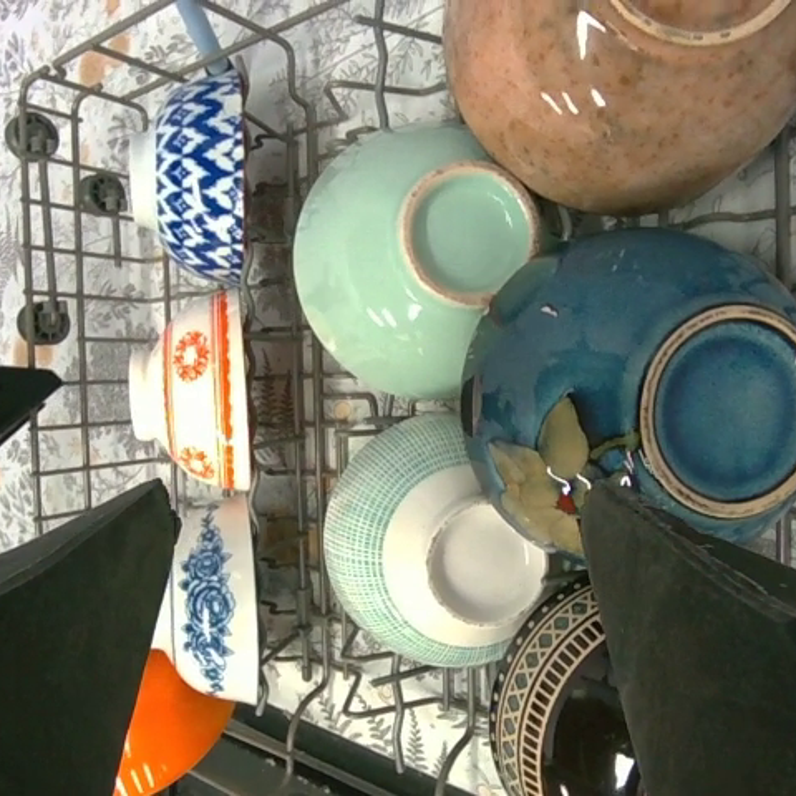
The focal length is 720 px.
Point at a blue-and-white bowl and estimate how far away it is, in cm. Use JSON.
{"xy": [189, 153], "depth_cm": 34.8}
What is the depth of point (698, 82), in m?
0.209
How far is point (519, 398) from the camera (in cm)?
22.1
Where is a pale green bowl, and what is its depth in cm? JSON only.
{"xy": [418, 216], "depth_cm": 25.9}
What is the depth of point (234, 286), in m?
0.400
